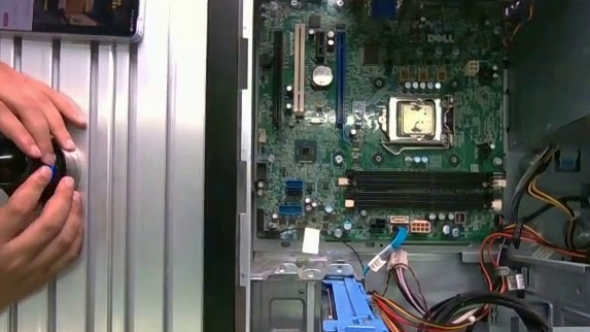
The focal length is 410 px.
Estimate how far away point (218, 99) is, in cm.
24.5
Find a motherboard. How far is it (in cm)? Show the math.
Pixel: (381, 93)
Edges: (378, 241), (381, 2)
Apparent size = sqrt((381 - 378)^2 + (241 - 2)^2) = 239 px
True size: about 23.6 cm
Depth = focal length * true size / apparent size = 410 * 23.6 / 239 = 40.5 cm
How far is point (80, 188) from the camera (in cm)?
41.8
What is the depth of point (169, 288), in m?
0.419
